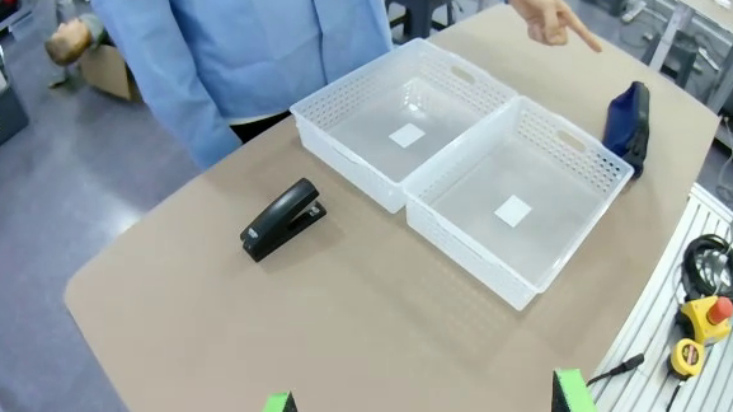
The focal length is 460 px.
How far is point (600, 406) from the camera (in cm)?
63.9
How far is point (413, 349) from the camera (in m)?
0.532
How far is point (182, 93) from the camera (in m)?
0.581
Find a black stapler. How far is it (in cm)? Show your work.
Location: (294, 211)
Endpoints: (244, 248), (318, 193)
Size in pixels = sqrt((318 - 244)**2 + (248 - 193)**2) = 92 px
Real size ~ 11.7 cm
Depth = focal length * real size / size in pixels = 460 * 11.7 / 92 = 58.5 cm
